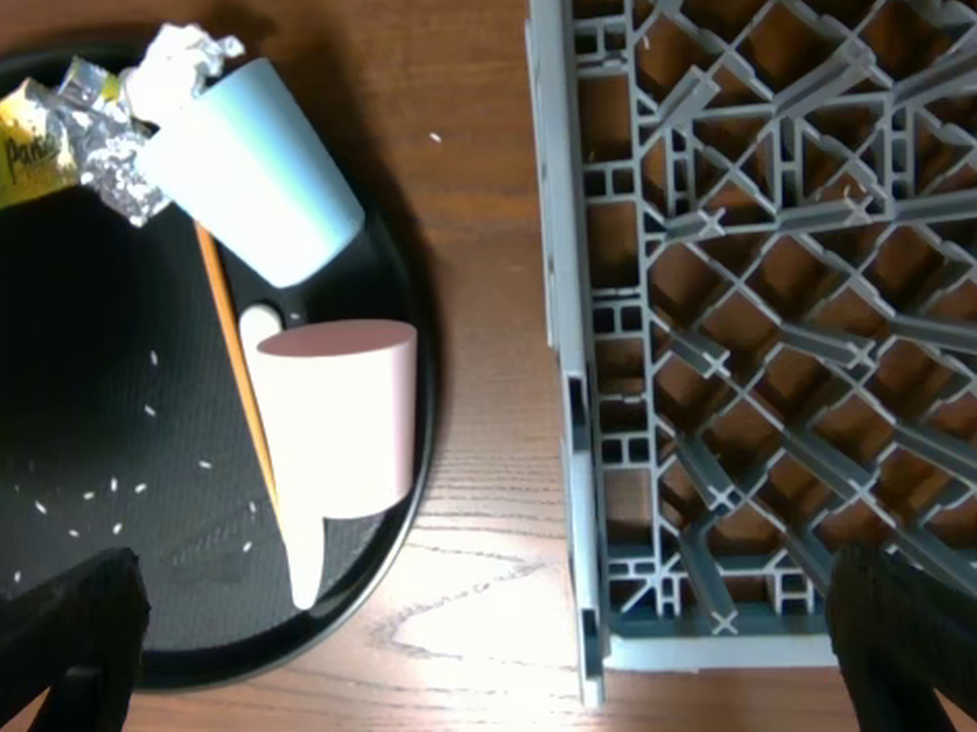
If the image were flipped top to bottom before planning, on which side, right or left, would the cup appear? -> left
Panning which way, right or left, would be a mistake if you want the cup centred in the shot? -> right
